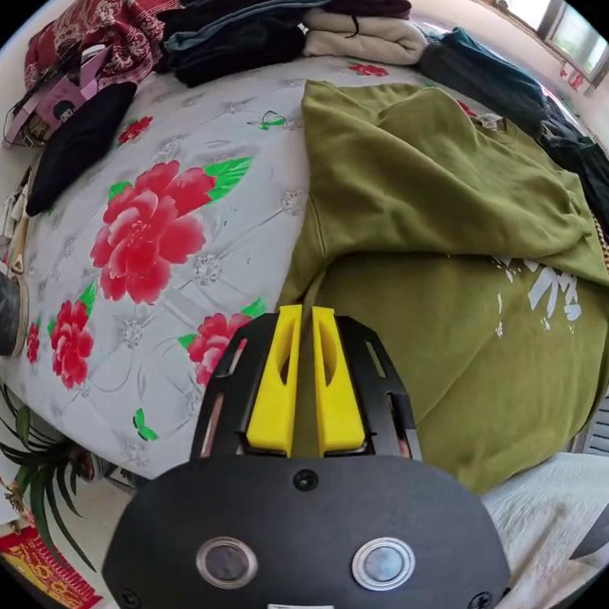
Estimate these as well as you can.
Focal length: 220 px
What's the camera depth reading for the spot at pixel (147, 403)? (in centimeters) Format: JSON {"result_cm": 18.1}
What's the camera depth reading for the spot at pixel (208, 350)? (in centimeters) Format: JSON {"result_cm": 19.2}
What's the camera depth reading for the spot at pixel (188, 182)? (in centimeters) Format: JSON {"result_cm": 22.6}
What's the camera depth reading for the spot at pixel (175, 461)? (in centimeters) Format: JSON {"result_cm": 16.7}
